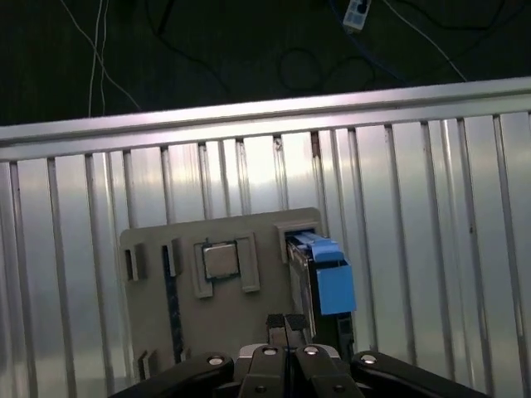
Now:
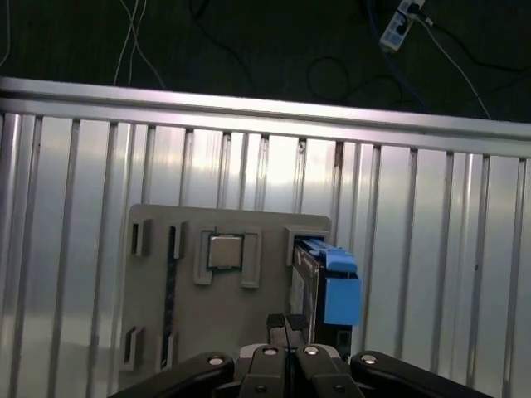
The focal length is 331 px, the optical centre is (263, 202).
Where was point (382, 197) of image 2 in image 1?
[365, 178]
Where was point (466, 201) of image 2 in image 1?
[449, 167]
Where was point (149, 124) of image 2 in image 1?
[123, 149]
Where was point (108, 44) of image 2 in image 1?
[76, 76]
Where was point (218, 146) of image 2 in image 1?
[195, 158]
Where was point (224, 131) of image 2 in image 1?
[198, 142]
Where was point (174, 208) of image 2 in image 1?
[163, 227]
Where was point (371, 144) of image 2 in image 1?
[345, 128]
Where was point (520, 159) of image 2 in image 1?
[494, 116]
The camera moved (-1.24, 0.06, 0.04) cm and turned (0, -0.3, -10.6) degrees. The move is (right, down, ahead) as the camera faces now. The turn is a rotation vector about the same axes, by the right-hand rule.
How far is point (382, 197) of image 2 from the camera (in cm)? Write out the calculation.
Same point in image 1: (365, 178)
Lens distortion: small
Without the rotation = (365, 178) rotated by (0, 0.3, 10.6) degrees = (370, 197)
Shift in x = 370 - 382 = -12 px
Pixels from centre = 370 - 263 = 107 px
Depth = (focal length * move right - pixels from centre * move ahead) / shift = (331 * (-1.24) - 107 * 0.04) / (-12) = (-410.44 - 4.28) / (-12) = -414.72 / (-12) = 34.6 cm
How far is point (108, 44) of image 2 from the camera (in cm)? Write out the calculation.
Same point in image 1: (76, 76)
Lens distortion: small
Without the rotation = (76, 76) rotated by (0, 0.3, 10.6) degrees = (105, 44)
Shift in x = 105 - 108 = -3 px, too small to triangulate
Depth ≈ 118.3 cm
